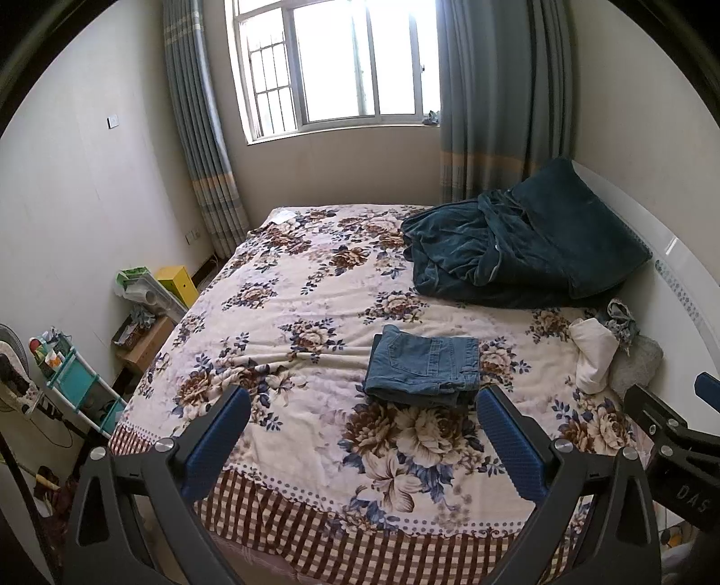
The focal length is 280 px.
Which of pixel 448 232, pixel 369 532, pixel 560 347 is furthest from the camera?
pixel 448 232

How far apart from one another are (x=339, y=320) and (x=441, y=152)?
4.345ft

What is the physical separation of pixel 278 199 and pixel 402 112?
1.210 m

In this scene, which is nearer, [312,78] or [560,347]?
[560,347]

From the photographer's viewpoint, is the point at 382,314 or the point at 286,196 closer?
the point at 382,314

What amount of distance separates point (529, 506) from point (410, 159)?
6.446 ft

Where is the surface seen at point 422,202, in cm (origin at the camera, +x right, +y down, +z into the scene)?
(44.3, -74.7, 189.7)

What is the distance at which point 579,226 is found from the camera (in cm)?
87.3

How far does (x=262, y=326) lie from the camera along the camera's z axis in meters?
1.017

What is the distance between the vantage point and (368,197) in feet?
6.433

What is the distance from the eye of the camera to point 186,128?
156.2 cm

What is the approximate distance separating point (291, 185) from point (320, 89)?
2.705 ft

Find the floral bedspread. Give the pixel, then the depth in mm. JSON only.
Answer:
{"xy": [315, 315], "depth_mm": 1038}

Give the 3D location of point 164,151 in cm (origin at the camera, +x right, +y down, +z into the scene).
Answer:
(-162.9, -125.8, 158.4)

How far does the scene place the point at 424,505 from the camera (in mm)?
522

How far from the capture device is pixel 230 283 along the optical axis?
1.275 m

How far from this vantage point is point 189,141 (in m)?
1.659

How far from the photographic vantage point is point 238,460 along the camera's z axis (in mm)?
619
